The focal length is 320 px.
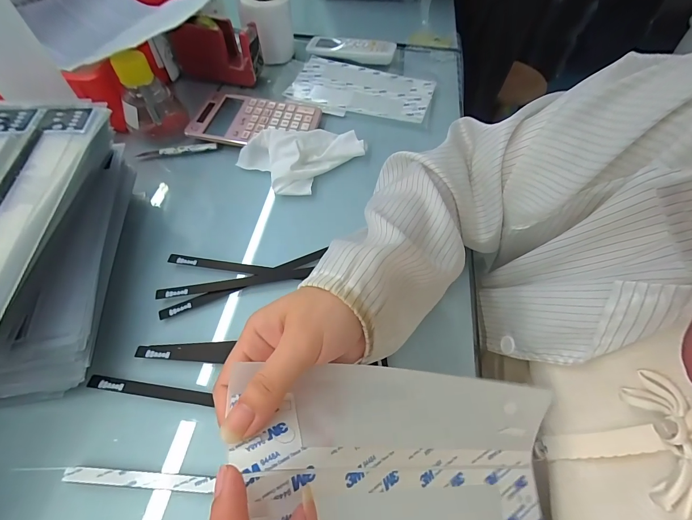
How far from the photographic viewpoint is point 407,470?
0.651ft

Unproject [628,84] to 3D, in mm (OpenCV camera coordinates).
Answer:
(189, -118, 217)

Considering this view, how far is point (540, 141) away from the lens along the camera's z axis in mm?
254

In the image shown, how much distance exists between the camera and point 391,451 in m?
0.196

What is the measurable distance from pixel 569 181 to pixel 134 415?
1.289ft

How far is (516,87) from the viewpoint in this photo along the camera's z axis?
3.564 ft

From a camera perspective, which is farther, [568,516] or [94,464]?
[94,464]

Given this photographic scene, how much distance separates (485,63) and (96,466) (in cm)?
111.2

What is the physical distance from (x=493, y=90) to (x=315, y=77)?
71.8cm

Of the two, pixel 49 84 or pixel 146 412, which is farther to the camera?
pixel 49 84

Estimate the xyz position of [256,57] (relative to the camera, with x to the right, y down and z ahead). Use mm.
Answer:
(-145, -327, 523)

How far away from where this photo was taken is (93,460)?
0.257m

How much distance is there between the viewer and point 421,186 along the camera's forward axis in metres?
0.286

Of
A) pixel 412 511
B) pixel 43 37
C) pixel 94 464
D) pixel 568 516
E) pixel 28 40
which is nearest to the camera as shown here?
pixel 412 511

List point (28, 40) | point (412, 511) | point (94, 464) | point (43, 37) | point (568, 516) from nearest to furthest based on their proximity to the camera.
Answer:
point (412, 511)
point (568, 516)
point (94, 464)
point (28, 40)
point (43, 37)

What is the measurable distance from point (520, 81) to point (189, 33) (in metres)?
1.030

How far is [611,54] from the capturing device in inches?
68.38

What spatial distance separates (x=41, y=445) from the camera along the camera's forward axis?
0.259m

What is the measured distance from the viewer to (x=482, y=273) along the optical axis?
0.368m

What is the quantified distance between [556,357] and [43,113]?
1.673 ft

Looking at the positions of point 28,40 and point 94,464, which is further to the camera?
point 28,40

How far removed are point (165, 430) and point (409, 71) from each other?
0.623m

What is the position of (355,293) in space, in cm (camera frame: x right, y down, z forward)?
(0.6, 1.9, 19.0)
